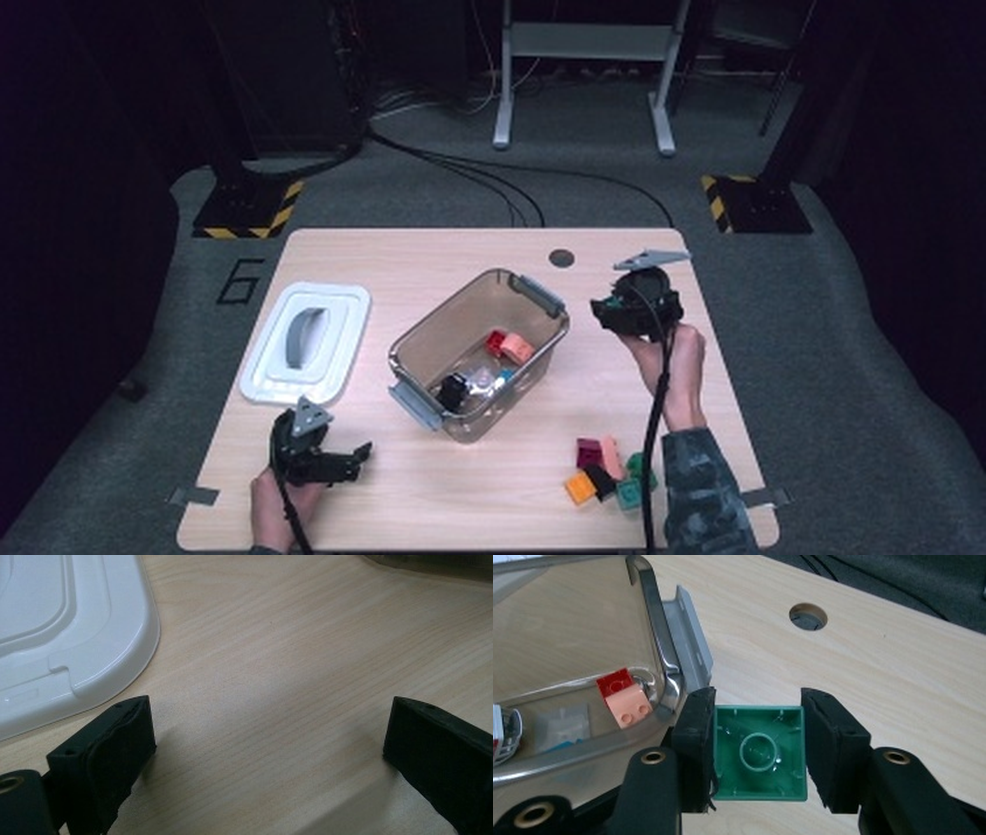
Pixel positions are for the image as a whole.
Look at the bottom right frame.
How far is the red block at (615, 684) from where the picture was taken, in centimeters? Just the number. 27.4
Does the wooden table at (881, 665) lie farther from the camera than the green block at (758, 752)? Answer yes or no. Yes.
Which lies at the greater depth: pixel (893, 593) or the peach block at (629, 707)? pixel (893, 593)
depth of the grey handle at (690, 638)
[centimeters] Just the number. 20.4
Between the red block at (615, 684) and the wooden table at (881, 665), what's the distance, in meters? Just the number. 0.294
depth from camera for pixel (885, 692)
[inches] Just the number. 12.5
